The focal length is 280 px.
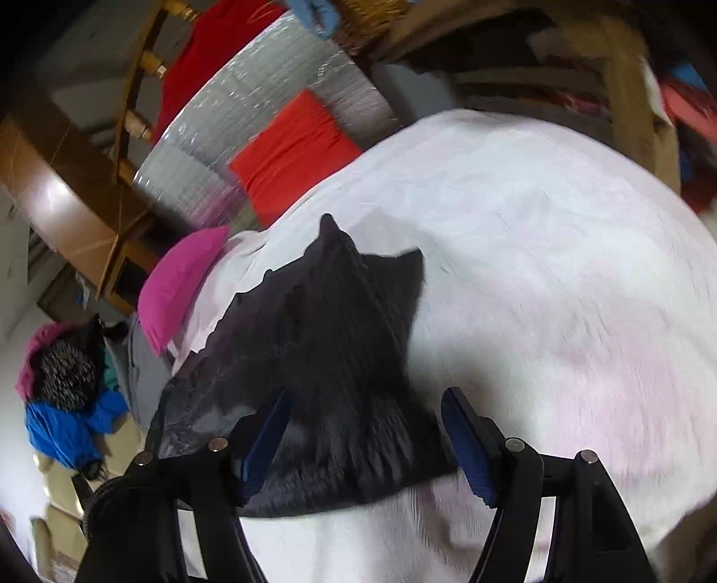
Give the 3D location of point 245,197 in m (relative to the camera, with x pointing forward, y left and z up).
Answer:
(0.991, 0.488, 0.481)

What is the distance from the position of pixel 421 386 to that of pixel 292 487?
4.46 inches

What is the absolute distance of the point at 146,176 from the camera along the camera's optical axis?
77.4 centimetres

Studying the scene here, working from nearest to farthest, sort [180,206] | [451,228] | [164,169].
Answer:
[451,228] < [164,169] < [180,206]

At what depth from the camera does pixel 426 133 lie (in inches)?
18.51

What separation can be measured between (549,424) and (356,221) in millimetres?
370

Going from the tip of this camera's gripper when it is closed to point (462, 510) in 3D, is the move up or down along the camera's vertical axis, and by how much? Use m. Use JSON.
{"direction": "down", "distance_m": 0.077}

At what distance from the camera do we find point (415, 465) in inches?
4.88

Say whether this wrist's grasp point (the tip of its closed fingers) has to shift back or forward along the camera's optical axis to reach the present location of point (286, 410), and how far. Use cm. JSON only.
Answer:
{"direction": "back", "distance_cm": 2.4}

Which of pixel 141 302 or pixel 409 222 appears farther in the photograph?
pixel 141 302

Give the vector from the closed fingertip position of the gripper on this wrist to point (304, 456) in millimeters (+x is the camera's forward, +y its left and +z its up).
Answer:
(22, 37, -51)

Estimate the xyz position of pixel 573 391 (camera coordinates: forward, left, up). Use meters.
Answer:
(0.121, -0.122, -0.044)

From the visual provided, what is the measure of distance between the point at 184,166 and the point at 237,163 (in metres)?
0.25

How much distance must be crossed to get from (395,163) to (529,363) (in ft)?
1.41

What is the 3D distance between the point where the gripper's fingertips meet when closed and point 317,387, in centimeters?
5.8

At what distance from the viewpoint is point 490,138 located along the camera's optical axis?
322 millimetres

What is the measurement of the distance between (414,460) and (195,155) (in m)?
1.18

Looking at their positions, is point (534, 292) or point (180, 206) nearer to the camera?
point (534, 292)

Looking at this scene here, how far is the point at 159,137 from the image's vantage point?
69.2 cm

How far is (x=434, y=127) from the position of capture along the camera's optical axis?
46.6 cm

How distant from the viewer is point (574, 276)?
0.507 feet

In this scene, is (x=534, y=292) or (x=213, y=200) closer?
(x=534, y=292)

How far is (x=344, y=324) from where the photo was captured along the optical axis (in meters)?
0.20

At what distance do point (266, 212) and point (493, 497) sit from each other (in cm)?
91.2

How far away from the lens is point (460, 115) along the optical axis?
0.43 meters

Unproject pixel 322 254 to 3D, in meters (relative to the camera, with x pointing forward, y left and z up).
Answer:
(0.288, 0.044, 0.065)

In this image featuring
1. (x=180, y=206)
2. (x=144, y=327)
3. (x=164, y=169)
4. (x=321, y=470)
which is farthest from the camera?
(x=180, y=206)
